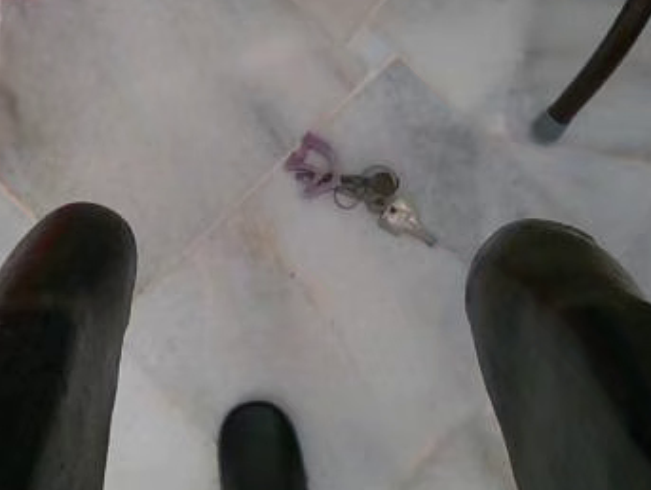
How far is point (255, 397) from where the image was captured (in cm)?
66.9

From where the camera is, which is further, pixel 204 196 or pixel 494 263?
pixel 204 196

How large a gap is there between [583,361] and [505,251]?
2.5cm

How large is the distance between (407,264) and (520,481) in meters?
0.61

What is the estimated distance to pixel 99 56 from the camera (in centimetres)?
69.8

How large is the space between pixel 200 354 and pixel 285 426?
0.315ft

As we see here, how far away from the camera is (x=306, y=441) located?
66.8cm

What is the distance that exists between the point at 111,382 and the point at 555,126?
27.15 inches

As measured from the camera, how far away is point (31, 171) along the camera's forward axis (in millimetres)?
677

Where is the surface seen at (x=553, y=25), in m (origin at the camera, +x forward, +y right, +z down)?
(0.746, 0.212, -0.207)

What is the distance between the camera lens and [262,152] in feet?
2.29

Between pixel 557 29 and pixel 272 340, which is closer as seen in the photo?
pixel 272 340

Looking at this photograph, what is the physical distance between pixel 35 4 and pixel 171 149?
193 millimetres

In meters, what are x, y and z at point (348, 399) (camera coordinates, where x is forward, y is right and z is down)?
(0.677, 0.018, 0.134)

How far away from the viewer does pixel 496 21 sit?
74.0cm

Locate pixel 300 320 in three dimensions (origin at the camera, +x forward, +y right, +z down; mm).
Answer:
(682, -24, 66)

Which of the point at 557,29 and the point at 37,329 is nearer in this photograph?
the point at 37,329

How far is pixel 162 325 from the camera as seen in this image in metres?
0.67

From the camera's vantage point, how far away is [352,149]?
0.71 metres

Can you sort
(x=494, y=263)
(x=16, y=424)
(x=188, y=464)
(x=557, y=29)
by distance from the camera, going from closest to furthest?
(x=16, y=424) → (x=494, y=263) → (x=188, y=464) → (x=557, y=29)

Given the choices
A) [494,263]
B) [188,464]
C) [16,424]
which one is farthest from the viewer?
[188,464]

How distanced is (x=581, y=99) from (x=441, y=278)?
192mm

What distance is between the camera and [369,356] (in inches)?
26.92
